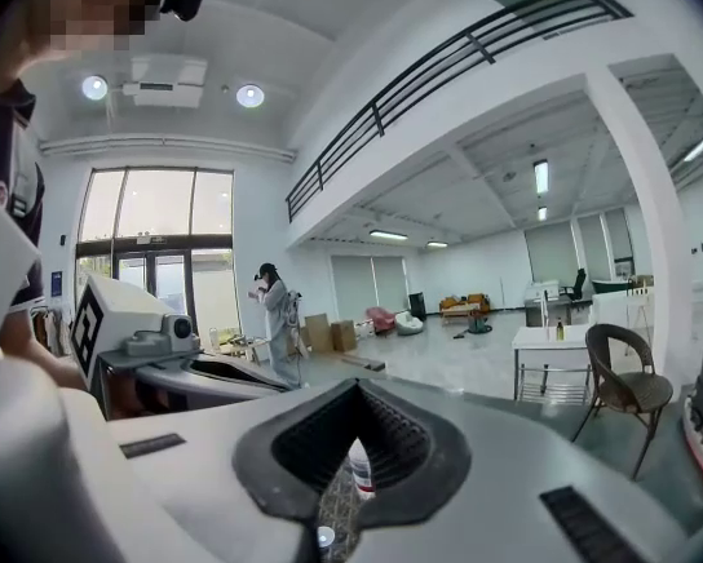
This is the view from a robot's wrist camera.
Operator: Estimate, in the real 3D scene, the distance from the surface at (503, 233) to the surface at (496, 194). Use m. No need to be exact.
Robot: 2.7
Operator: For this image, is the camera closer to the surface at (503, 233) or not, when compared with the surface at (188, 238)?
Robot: No.
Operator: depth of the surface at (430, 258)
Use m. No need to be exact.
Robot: 6.5
